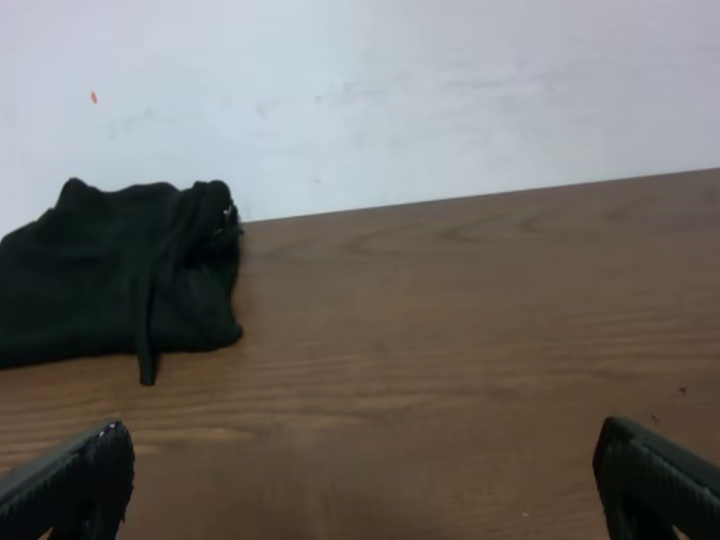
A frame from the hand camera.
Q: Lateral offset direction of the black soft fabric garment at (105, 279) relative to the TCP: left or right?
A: left
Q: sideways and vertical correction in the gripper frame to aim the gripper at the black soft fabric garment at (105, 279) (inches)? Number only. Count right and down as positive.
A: [-8.3, 4.5]
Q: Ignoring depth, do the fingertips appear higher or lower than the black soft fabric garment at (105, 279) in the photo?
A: lower
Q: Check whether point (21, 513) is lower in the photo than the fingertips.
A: yes
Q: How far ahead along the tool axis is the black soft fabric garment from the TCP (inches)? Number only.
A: 11.6
